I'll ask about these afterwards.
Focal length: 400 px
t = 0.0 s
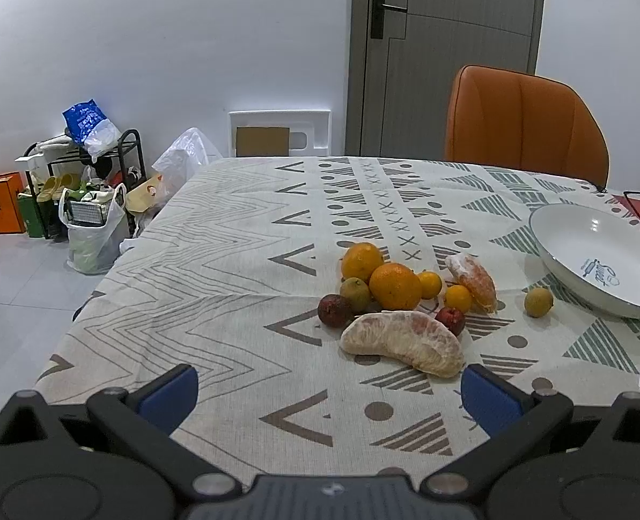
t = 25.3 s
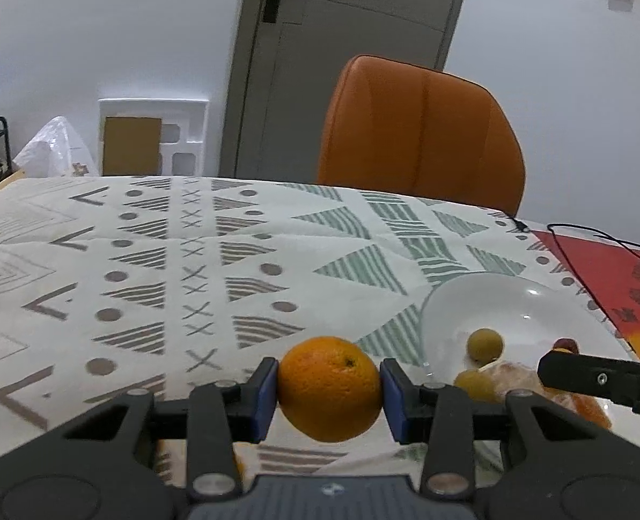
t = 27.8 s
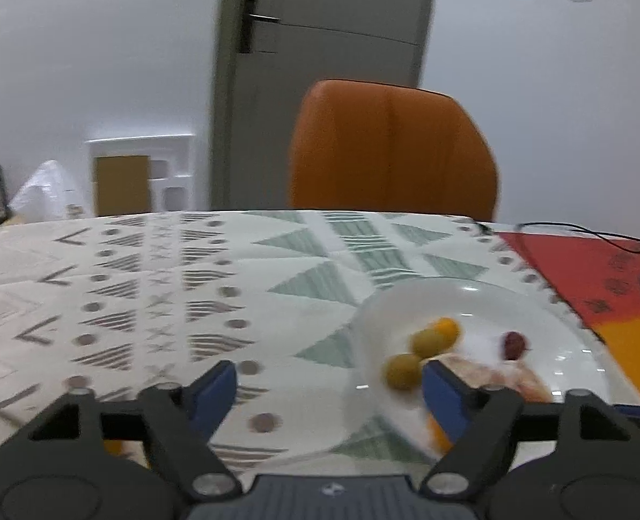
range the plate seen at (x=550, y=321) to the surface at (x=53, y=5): 183.3 centimeters.
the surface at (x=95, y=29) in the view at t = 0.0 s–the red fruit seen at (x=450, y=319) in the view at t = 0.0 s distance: 200.4 centimeters.
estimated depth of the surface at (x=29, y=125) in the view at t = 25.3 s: 129.3 centimeters.
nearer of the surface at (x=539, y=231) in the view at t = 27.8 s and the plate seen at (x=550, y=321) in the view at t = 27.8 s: The plate seen at (x=550, y=321) in the view at t = 27.8 s.
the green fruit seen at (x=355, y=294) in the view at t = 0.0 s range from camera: 30.7 centimeters.
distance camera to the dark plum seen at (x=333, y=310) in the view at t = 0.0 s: 29.6 centimeters.
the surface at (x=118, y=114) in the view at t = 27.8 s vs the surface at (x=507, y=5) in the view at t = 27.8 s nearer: The surface at (x=507, y=5) in the view at t = 27.8 s.
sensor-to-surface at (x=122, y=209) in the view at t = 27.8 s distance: 153.3 centimeters.
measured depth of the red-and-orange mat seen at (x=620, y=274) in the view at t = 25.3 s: 49.1 centimeters.
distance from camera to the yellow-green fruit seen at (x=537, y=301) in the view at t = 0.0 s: 30.5 centimeters.
